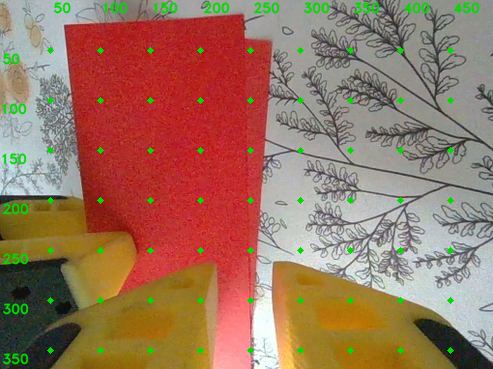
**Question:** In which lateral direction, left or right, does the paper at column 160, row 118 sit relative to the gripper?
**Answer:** Left.

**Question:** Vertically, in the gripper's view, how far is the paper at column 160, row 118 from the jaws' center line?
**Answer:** 0.5 inches up.

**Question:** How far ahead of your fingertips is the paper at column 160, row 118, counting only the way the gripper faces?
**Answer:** ~2.9 inches.

